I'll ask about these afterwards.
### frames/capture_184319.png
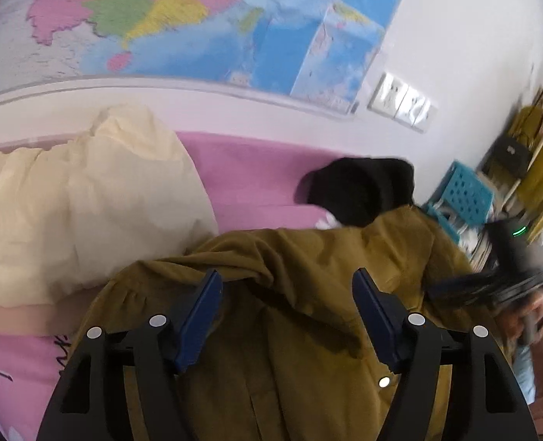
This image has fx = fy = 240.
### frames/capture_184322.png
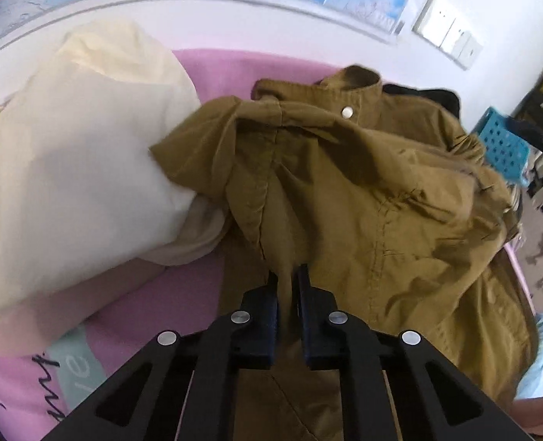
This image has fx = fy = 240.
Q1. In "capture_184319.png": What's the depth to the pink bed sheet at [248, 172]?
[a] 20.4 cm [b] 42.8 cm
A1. [b] 42.8 cm

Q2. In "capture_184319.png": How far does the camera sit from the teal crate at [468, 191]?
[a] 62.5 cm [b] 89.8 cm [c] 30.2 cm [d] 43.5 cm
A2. [a] 62.5 cm

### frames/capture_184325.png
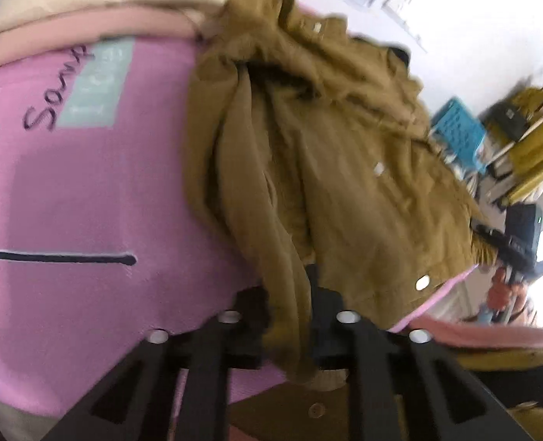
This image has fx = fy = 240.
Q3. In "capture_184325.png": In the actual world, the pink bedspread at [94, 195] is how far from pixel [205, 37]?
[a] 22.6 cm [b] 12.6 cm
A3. [a] 22.6 cm

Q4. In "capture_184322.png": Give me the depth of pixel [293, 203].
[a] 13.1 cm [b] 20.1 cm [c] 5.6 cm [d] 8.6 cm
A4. [a] 13.1 cm

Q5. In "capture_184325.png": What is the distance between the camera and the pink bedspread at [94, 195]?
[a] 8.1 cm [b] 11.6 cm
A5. [b] 11.6 cm

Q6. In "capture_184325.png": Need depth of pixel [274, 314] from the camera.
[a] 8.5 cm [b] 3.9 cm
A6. [a] 8.5 cm

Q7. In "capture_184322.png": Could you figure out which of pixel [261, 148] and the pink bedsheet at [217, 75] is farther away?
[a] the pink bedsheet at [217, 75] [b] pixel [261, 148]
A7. [a] the pink bedsheet at [217, 75]

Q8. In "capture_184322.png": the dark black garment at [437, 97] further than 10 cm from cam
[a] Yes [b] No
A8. [a] Yes

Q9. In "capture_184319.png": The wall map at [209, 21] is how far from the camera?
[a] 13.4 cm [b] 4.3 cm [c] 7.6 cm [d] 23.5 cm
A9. [d] 23.5 cm

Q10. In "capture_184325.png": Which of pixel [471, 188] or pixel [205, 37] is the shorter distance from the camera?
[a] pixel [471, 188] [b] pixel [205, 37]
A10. [b] pixel [205, 37]

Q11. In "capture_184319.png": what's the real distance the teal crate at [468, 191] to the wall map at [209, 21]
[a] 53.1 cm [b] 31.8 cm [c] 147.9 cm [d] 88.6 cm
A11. [d] 88.6 cm

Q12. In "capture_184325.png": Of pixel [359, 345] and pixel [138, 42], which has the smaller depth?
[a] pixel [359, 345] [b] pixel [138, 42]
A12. [a] pixel [359, 345]

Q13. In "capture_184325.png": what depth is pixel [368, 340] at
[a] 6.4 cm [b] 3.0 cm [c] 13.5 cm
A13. [a] 6.4 cm

